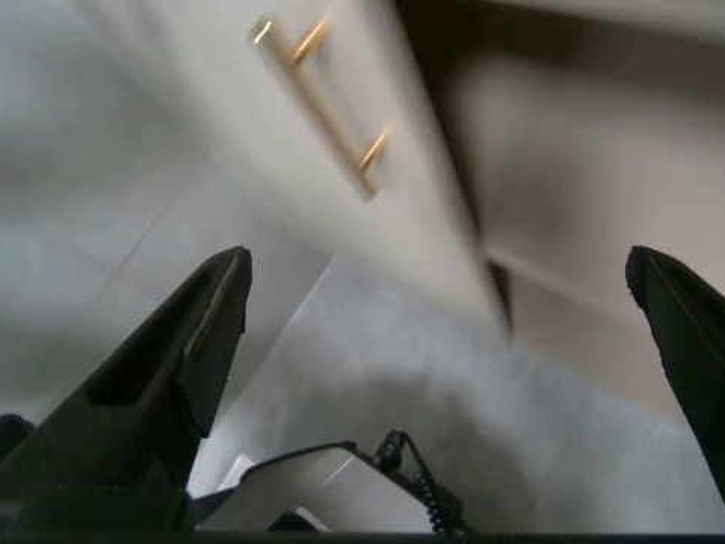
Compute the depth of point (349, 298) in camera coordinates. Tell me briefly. Relative to the camera, point (349, 298) sits at a depth of 95.5 centimetres.
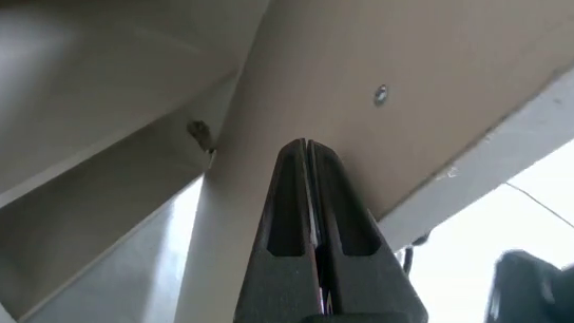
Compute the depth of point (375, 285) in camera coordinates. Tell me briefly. Relative to the camera, point (375, 285) sits at a depth of 7.2 centimetres.
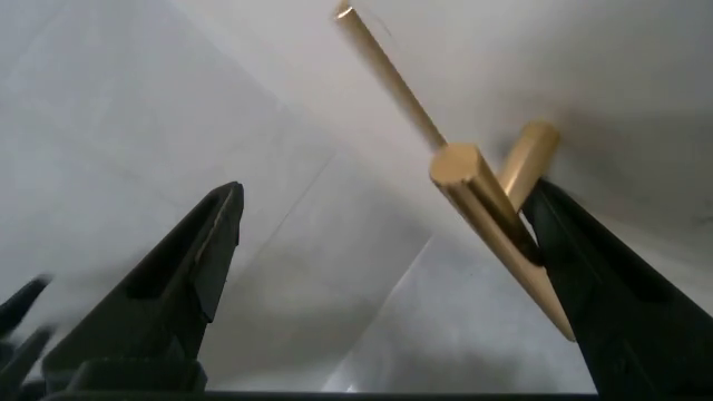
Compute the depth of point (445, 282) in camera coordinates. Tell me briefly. Relative to the camera, point (445, 282) sits at a depth of 80.6 centimetres.
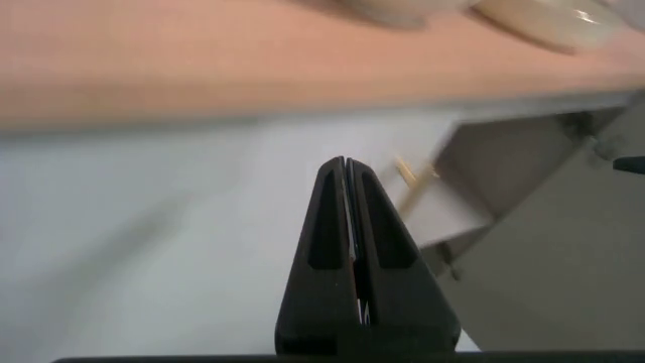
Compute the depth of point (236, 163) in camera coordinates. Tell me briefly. Relative to the camera, point (236, 163) sits at a depth of 18.6 centimetres.
